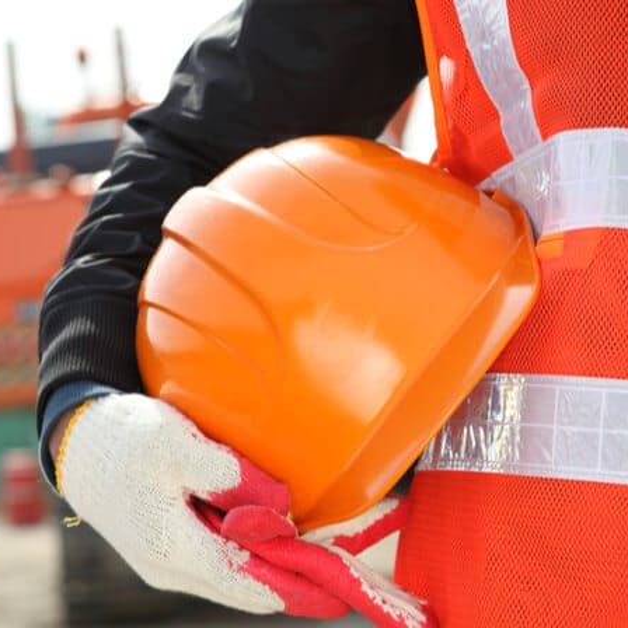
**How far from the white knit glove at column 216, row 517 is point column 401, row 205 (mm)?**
215 mm

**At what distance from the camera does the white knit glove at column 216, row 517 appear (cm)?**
131.9 cm

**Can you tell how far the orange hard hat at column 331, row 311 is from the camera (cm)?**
126.6 cm

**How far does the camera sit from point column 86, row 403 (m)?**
1.339 m

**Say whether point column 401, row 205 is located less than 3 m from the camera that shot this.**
Yes

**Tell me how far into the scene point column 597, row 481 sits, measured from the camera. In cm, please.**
123.5 cm

